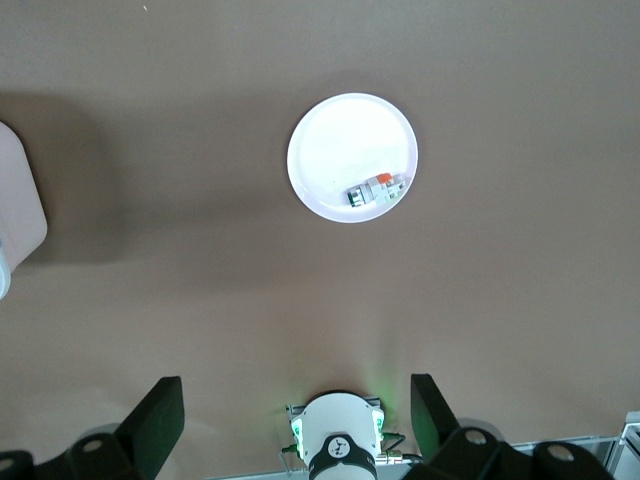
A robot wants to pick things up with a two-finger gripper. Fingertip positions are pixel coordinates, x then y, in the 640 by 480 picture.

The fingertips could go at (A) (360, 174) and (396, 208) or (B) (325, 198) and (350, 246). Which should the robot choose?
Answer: A

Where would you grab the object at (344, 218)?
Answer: [[290, 192], [311, 181]]

